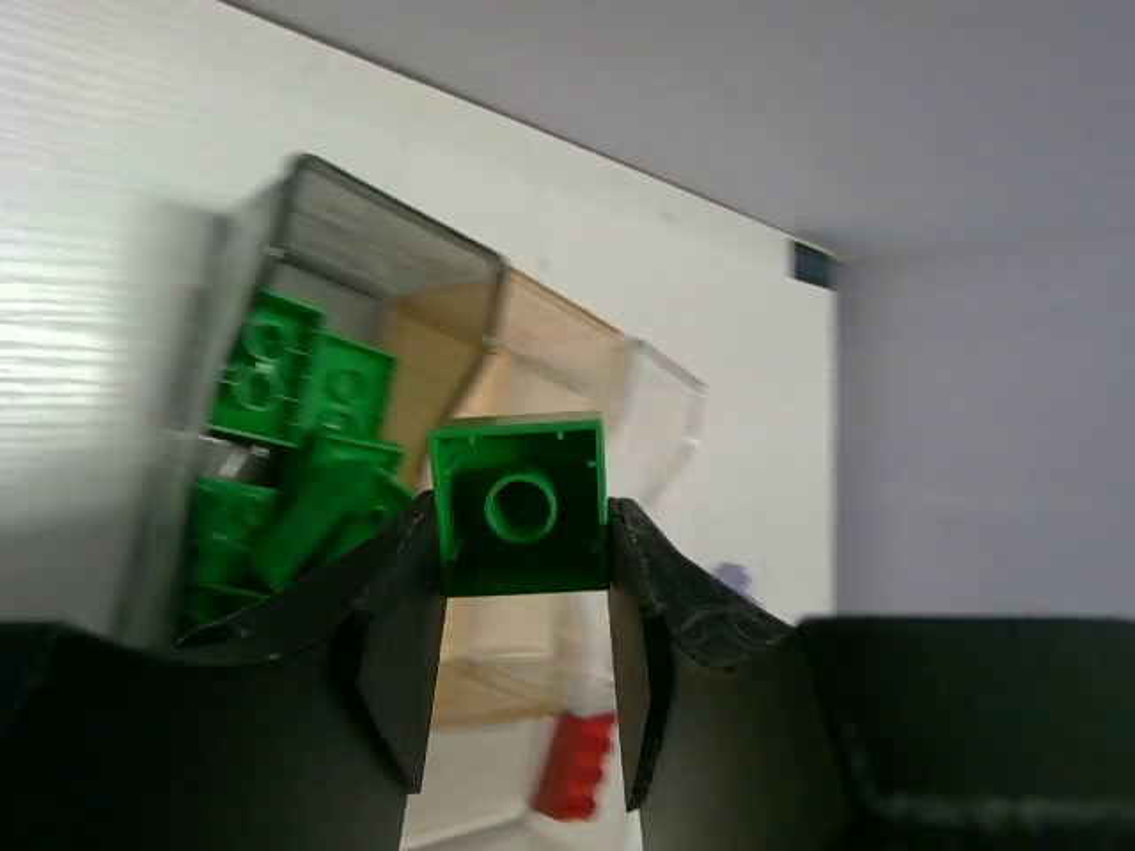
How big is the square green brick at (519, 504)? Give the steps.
Physical span: about 3.4 cm
Edges: (516, 416), (524, 593)
Apparent span = sqrt((524 - 516)^2 + (593 - 416)^2) = 177 px
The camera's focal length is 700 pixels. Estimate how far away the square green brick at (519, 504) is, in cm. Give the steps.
Distance = focal length * physical span / apparent span = 700 * 3.4 / 177 = 13.4 cm
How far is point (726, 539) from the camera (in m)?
0.53
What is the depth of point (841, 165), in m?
0.43
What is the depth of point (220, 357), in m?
0.19
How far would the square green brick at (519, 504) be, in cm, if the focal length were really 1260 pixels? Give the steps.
Distance = focal length * physical span / apparent span = 1260 * 3.4 / 177 = 24.2 cm
